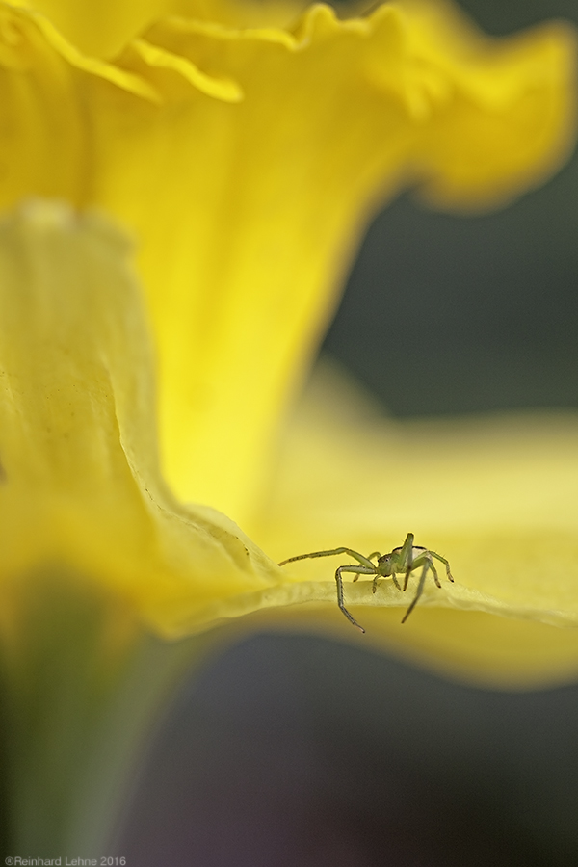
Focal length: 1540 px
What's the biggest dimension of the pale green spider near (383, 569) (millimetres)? Roughly 13 mm.
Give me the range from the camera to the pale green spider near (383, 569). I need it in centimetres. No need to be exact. Roughly 12 cm.
